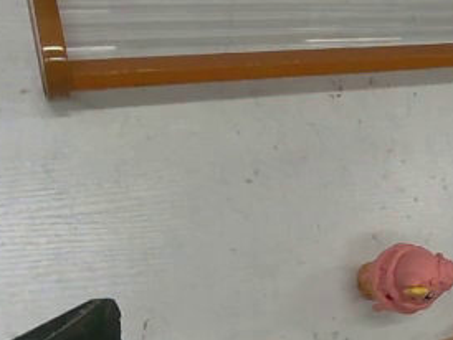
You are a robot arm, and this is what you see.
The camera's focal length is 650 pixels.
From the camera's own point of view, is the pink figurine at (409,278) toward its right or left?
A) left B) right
B)
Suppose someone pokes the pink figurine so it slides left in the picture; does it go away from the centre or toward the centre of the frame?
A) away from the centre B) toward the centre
B)
